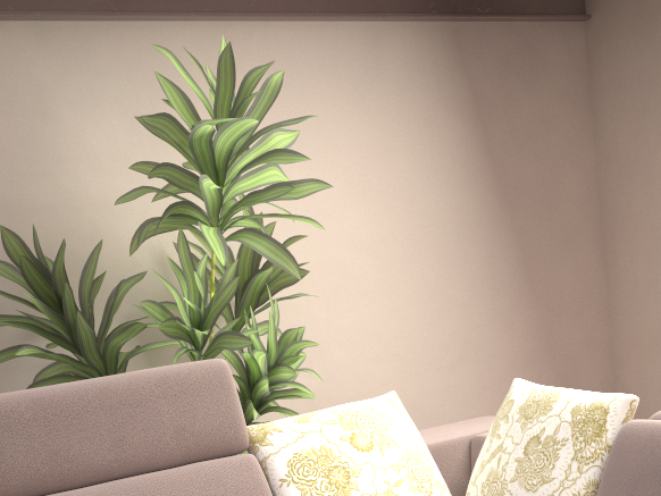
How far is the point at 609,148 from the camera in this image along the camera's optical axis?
4543mm

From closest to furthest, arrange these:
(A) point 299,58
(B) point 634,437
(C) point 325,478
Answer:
(B) point 634,437 < (C) point 325,478 < (A) point 299,58

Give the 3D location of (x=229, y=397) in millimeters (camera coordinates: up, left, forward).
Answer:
(-395, 269, 2738)

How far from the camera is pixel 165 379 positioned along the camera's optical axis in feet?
8.81

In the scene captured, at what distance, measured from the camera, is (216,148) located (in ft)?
9.99

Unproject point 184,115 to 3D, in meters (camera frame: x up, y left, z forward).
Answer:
(0.36, 0.41, 3.08)

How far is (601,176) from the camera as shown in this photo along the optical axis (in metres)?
4.60

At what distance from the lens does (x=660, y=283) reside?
432cm

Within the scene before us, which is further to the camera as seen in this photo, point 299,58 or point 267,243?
point 299,58

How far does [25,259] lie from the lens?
303 cm

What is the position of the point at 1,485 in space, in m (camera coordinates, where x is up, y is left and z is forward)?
(-0.56, 0.78, 2.42)

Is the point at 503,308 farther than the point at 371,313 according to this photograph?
Yes

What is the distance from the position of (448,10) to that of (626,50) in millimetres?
769

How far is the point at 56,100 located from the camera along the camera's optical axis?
11.6 ft

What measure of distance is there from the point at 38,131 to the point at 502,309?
6.37 feet

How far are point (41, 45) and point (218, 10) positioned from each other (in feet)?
2.06

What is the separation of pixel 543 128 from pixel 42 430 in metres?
2.71

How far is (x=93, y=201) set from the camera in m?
3.57

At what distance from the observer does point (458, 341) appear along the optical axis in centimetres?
421

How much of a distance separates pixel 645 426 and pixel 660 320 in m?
2.07

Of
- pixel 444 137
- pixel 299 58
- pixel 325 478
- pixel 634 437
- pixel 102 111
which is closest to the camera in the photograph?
pixel 634 437

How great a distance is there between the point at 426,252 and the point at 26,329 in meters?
1.69

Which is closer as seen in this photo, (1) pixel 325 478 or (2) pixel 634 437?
(2) pixel 634 437
